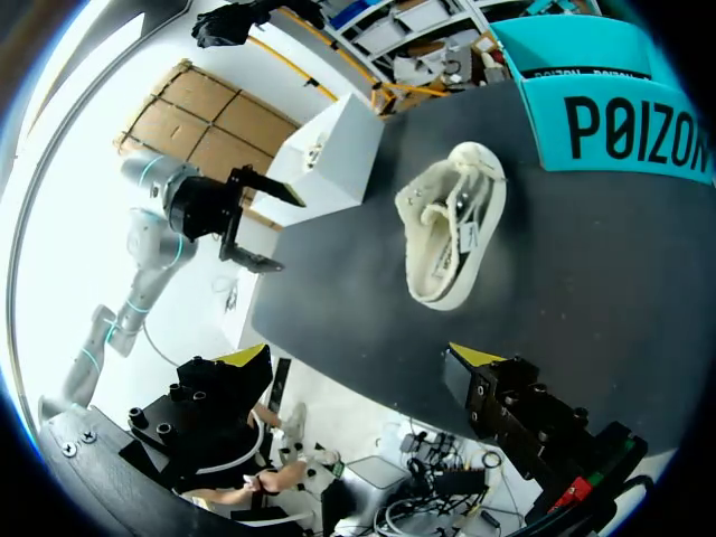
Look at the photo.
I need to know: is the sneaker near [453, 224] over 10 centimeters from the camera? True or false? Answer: True.
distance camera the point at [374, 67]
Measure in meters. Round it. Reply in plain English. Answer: Measured from the camera, the point at [374, 67] is 1.77 meters away.
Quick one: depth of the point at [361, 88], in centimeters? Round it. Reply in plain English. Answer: Relative to the camera, the point at [361, 88] sits at a depth of 183 centimeters.
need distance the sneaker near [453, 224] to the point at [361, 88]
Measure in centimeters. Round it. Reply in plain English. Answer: Taking depth into account, the sneaker near [453, 224] and the point at [361, 88] are 231 centimeters apart.
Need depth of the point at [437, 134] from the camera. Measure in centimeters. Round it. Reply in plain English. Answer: In this image, the depth of the point at [437, 134] is roughly 43 centimeters.
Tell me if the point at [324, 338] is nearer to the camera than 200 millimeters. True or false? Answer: False.
